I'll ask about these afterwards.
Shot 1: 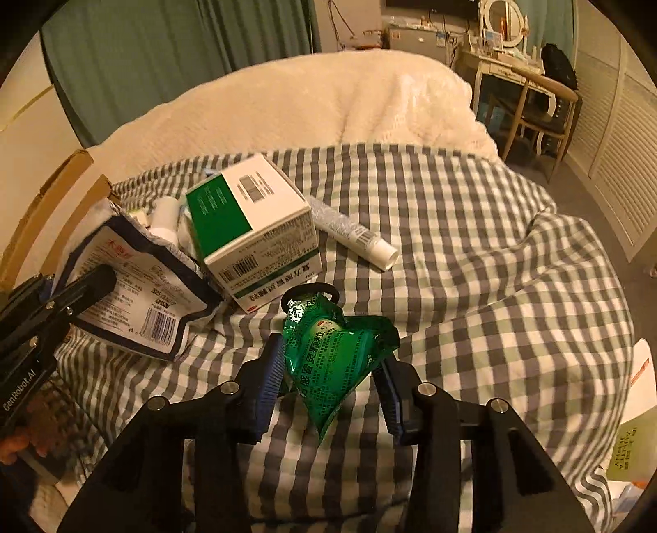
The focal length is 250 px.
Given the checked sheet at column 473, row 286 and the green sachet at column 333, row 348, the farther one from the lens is the checked sheet.
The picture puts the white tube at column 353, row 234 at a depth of 181mm.
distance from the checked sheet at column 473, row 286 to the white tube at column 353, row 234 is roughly 92mm
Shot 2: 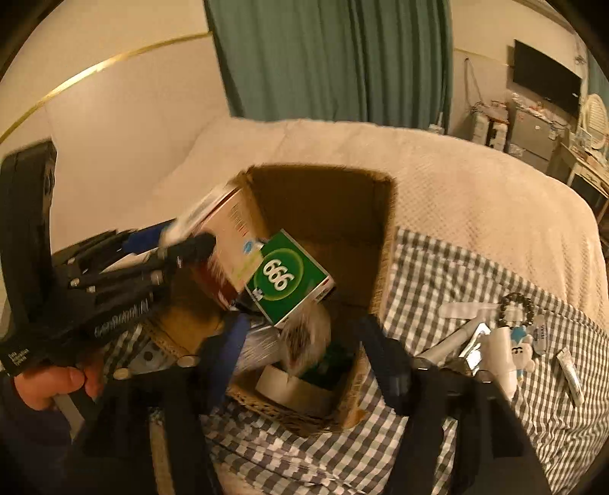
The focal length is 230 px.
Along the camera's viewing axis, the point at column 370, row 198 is 261mm out.
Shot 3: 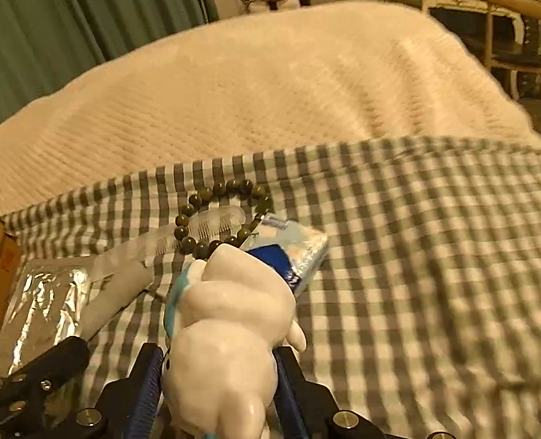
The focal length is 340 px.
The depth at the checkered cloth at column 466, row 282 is 170mm.
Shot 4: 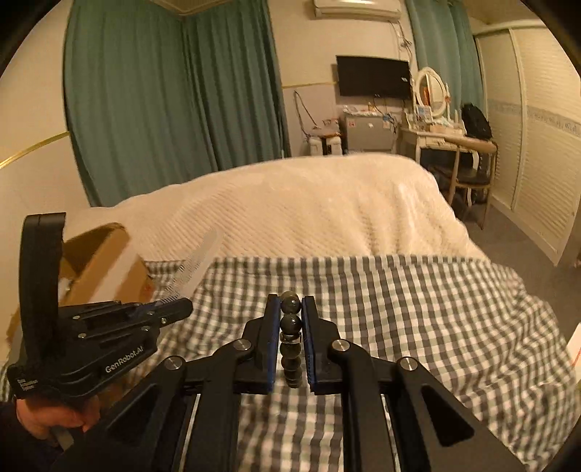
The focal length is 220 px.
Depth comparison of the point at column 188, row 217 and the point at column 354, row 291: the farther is the point at column 188, row 217.
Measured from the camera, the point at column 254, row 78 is 1596mm away.
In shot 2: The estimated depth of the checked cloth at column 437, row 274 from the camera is 286mm.
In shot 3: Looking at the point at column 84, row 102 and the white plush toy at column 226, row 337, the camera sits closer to the white plush toy at column 226, row 337.
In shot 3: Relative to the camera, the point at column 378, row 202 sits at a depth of 226mm.
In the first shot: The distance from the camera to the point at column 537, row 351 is 97mm.
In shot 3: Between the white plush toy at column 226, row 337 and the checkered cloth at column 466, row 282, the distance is 147mm.
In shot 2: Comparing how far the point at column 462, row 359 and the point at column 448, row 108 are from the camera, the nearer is the point at column 462, row 359.
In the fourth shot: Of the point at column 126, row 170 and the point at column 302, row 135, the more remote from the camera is the point at column 302, row 135.
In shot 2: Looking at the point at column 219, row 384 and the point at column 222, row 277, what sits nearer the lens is the point at column 219, row 384.
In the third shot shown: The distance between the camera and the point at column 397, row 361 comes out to 158mm.
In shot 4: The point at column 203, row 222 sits 408mm from the camera.
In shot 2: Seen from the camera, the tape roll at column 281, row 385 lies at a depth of 176mm.
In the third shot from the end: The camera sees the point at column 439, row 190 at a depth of 345mm.
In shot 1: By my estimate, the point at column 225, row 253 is 132mm from the camera.
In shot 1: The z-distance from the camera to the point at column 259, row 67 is 381mm.
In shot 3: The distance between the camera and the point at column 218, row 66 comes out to 363mm.
